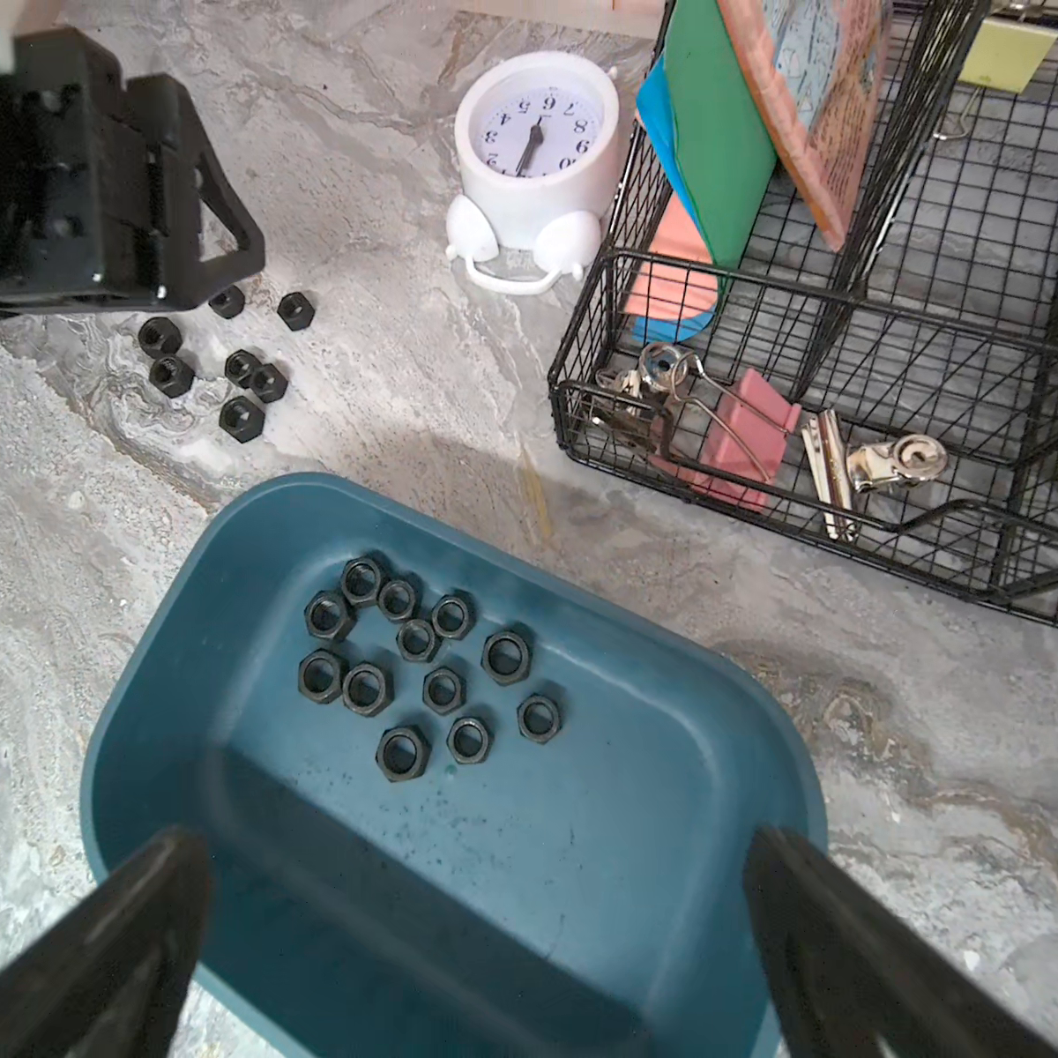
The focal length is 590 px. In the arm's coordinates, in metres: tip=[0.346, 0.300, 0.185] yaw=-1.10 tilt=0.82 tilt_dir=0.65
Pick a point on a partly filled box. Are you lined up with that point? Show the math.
Partly filled box: at (540, 871)
Spot straight below the gripper: (559, 793)
Offset right in the picture ≈ -0.009 m
Offset up in the picture ≈ -0.028 m
Picture right, in the arm's axes = (cos(yaw), sin(yaw)) = (cos(-1.10), sin(-1.10)) = (0.454, -0.891)
Picture up, in the arm's axes = (-sin(yaw), cos(yaw)) = (0.891, 0.454)
Move = offset right · picture right + offset up · picture up = -0.009 · (0.454, -0.891) + (-0.028) · (0.891, 0.454) = (-0.029, -0.005) m
Target = tip + move = (0.346, 0.300) + (-0.029, -0.005) = (0.317, 0.295) m
Distance to move = √((-0.029)² + (-0.005)²) = 0.029 m
Lined up (within 0.02 m)? 0.029 ≥ 0.02, so no
